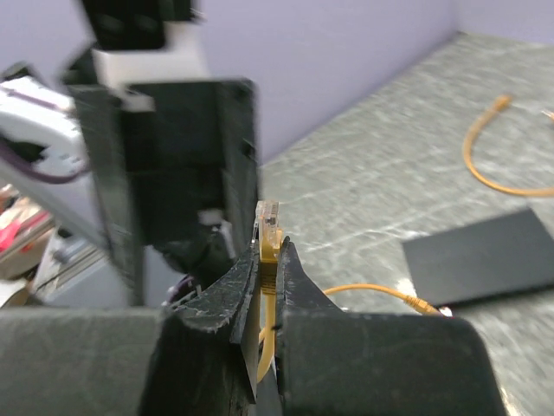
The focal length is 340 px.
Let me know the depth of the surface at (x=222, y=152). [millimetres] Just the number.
204
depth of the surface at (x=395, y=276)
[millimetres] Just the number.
461
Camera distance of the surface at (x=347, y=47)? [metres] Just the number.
0.772
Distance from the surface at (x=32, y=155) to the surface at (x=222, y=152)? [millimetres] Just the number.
381
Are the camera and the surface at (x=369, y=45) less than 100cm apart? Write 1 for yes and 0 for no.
1
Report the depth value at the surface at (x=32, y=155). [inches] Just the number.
17.5
